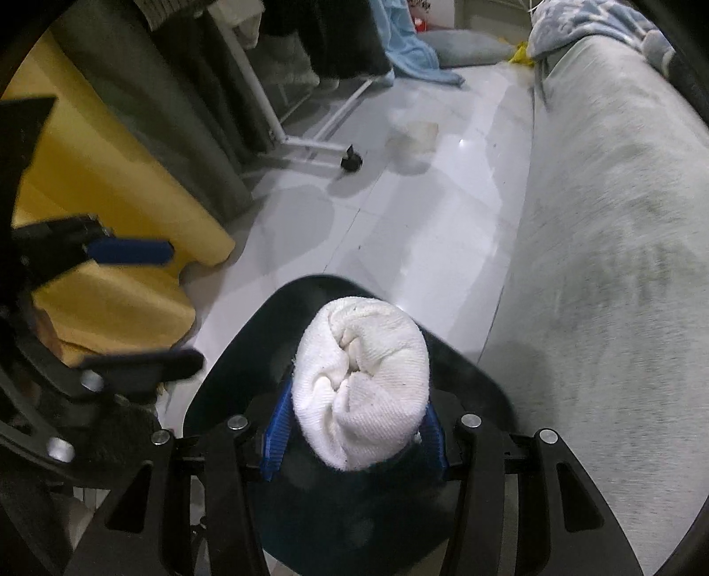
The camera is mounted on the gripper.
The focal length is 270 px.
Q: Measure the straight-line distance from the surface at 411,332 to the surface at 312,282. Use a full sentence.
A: In the real scene, the surface at 411,332 and the surface at 312,282 are separated by 12.6 cm, point to point.
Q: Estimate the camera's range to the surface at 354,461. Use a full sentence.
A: The surface at 354,461 is at a depth of 8.2 cm.
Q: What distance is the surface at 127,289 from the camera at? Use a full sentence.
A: The surface at 127,289 appears at a camera distance of 36.3 cm.
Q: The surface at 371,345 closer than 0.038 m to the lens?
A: no
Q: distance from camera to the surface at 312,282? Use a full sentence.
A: In camera coordinates, the surface at 312,282 has a depth of 20.7 cm.
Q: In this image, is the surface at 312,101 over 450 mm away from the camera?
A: yes
